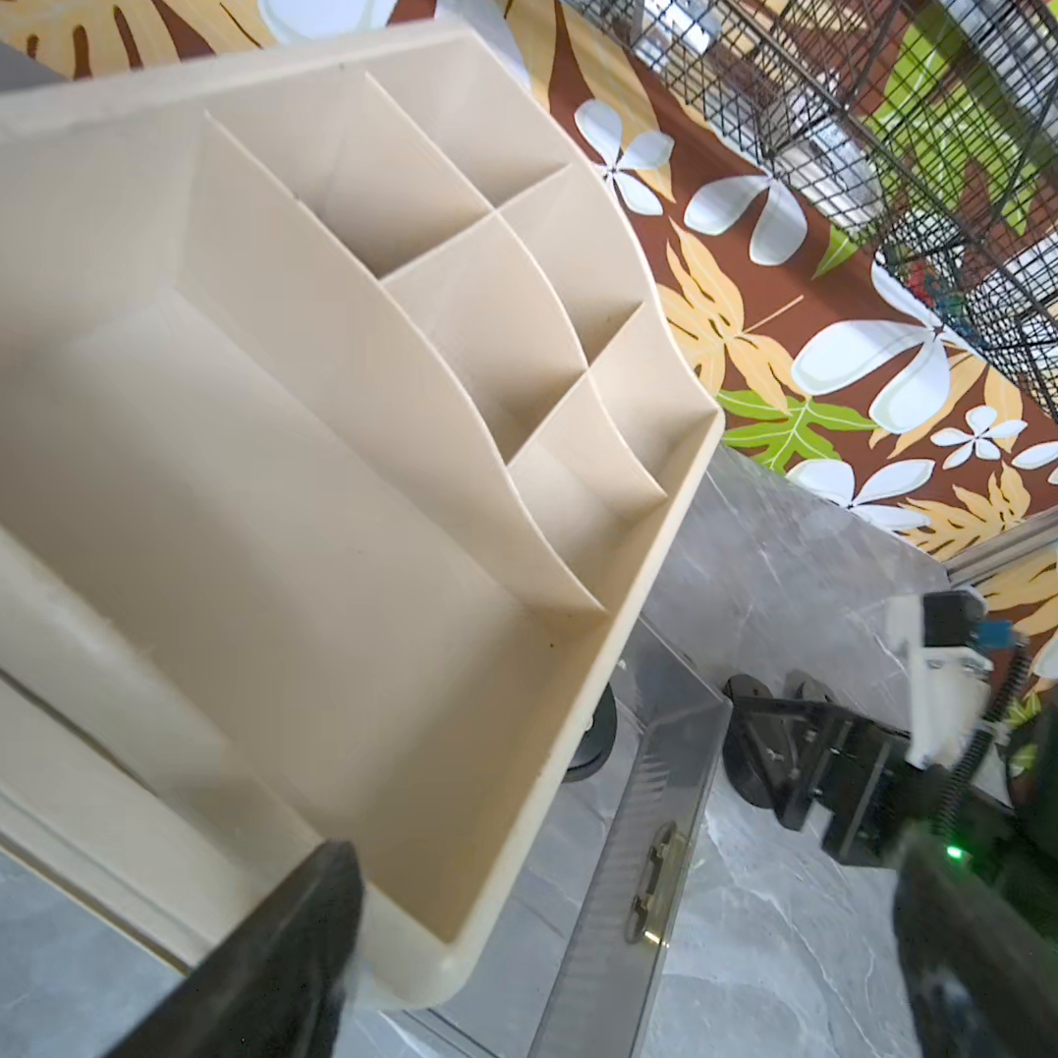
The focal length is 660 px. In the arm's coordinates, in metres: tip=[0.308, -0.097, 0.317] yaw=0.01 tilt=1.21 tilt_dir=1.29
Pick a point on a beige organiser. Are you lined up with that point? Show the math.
Beige organiser: pixel (199, 363)
Going straight down, the gripper lands at: (473, 920)
Gap right in the picture ≈ -0.083 m
Gap up in the picture ≈ 0.118 m
Picture right, in the arm's axes = (cos(yaw), sin(yaw)) = (cos(0.01), sin(0.01)) = (1.000, 0.010)
Picture up, in the arm's axes = (-sin(yaw), cos(yaw)) = (-0.010, 1.000)
Move = gap right × picture right + gap up × picture up = -0.083 × (1.000, 0.010) + 0.118 × (-0.010, 1.000) = (-0.084, 0.117) m
Target = tip + move = (0.308, -0.097) + (-0.084, 0.117) = (0.224, 0.020) m
Length of the move = √((-0.084)² + 0.117²) = 0.144 m
Lined up (within 0.02 m)? 0.144 ≥ 0.02, so no
